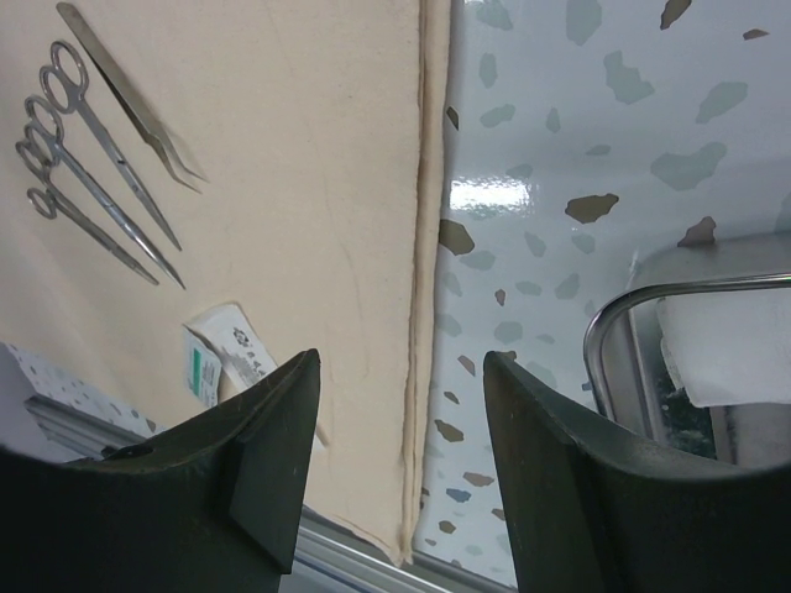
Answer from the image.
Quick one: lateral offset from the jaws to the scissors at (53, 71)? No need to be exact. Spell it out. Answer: left: twenty-one centimetres
